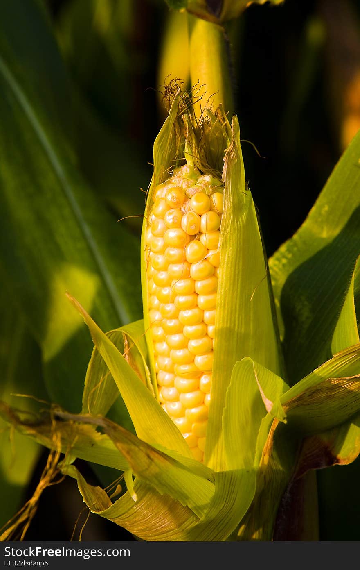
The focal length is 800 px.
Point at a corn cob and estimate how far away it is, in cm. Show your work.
Pixel: (183, 296)
Edge pixels: (183, 166), (199, 460)
Size in pixels = √((199 − 183)² + (460 − 166)²) = 294 px
Physical size ≈ 15.6 cm
Depth = focal length × physical size / size in pixels = 800 × 15.6 / 294 = 42.4 cm
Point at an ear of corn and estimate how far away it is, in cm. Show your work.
Pixel: (201, 275)
Edge pixels: (184, 96), (212, 466)
Size in pixels = √((212 − 184)² + (466 − 96)²) = 371 px
Physical size ≈ 19.6 cm
Depth = focal length × physical size / size in pixels = 800 × 19.6 / 371 = 42.3 cm
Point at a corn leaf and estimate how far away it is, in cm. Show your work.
Pixel: (241, 297)
Edge pixels: (224, 468), (236, 120)
Size in pixels = √((236 − 224)² + (468 − 120)²) = 348 px
Physical size ≈ 18.0 cm
Depth = focal length × physical size / size in pixels = 800 × 18.0 / 348 = 41.4 cm
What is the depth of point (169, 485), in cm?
38.1
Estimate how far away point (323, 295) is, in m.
0.483
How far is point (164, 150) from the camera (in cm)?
43.1
